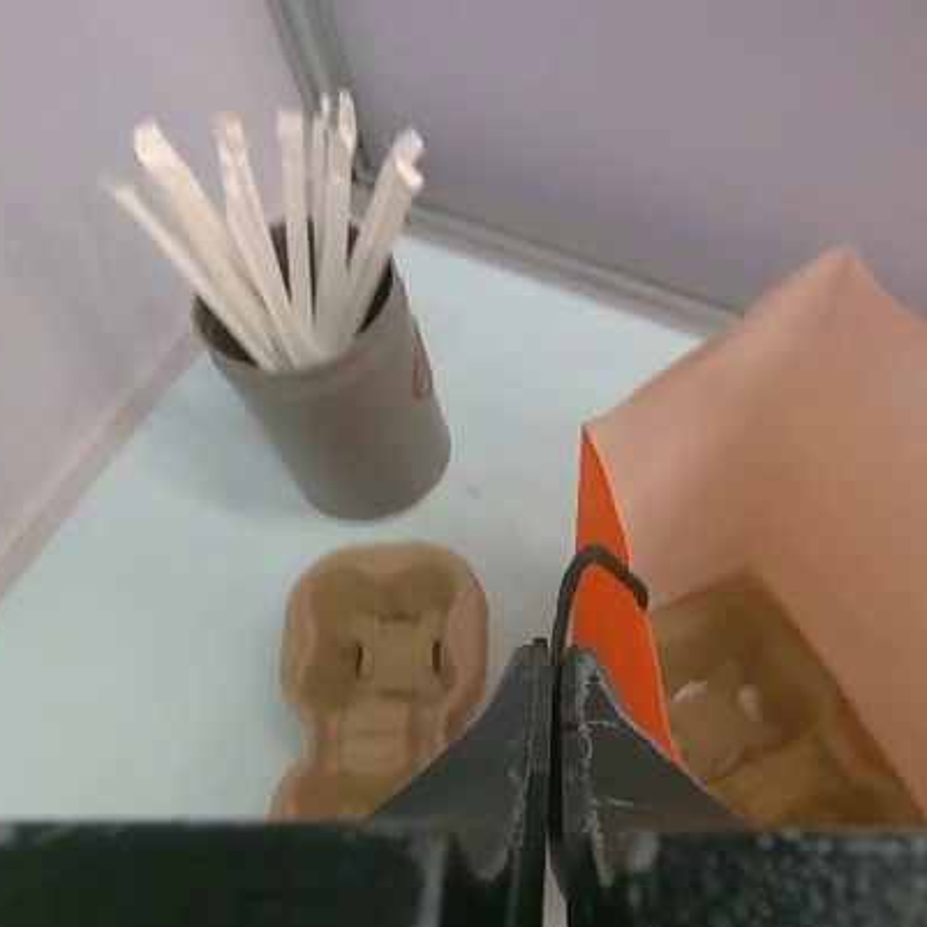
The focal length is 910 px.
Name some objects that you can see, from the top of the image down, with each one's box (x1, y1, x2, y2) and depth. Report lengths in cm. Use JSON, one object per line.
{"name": "white paper stick", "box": [314, 95, 354, 356], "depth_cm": 48.4}
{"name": "white paper stick", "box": [277, 111, 321, 365], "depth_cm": 44.4}
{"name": "white paper stick", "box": [215, 113, 296, 368], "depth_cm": 45.0}
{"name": "white paper stick", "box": [134, 120, 252, 291], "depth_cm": 42.8}
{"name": "white paper stick", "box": [340, 129, 423, 342], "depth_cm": 42.3}
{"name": "white paper stick", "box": [340, 157, 423, 344], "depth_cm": 44.7}
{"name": "white paper stick", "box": [104, 178, 273, 368], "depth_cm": 48.1}
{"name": "gray cup", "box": [192, 261, 451, 520], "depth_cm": 50.0}

